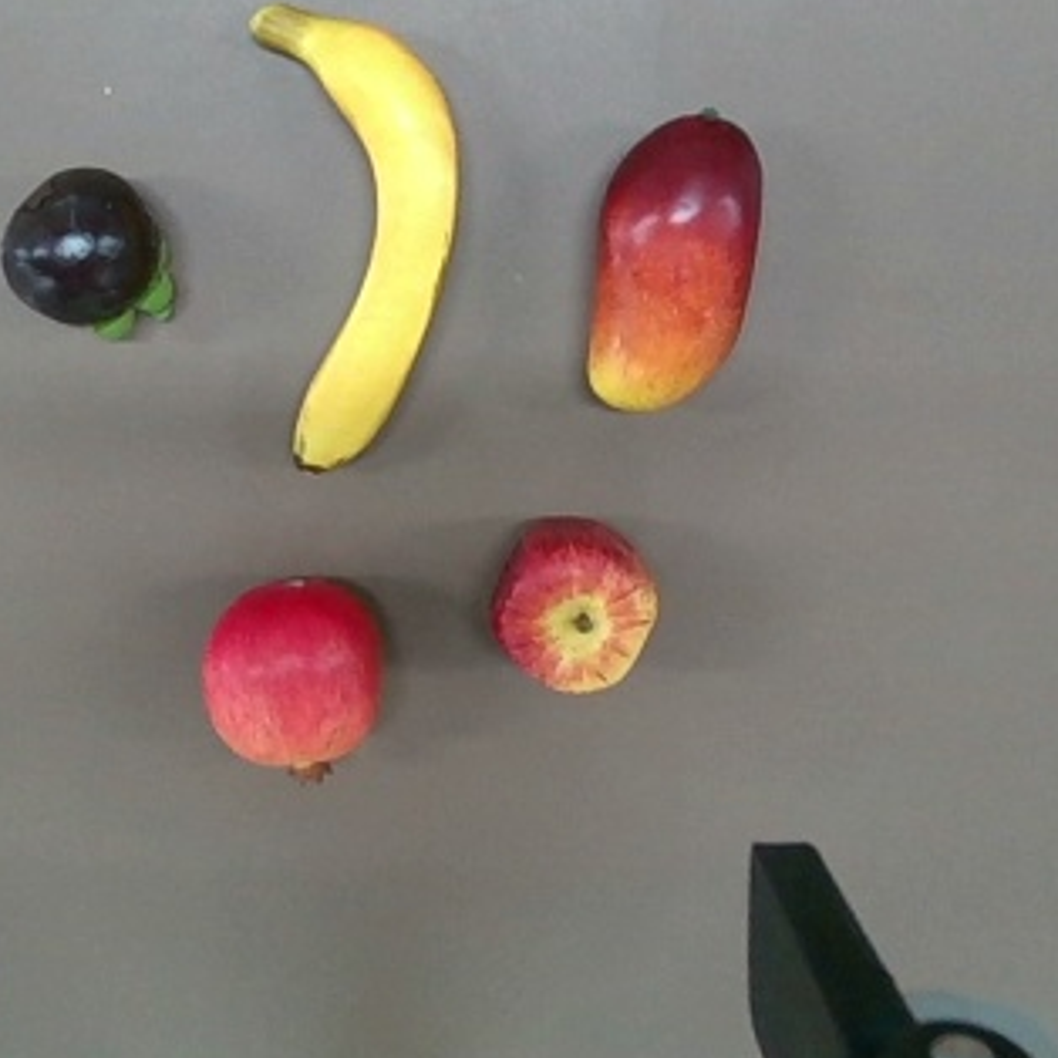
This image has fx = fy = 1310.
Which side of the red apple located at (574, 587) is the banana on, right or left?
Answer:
Left.
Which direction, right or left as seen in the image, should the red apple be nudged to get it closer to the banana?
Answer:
Left.
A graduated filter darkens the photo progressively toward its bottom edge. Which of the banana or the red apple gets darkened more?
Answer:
The red apple.
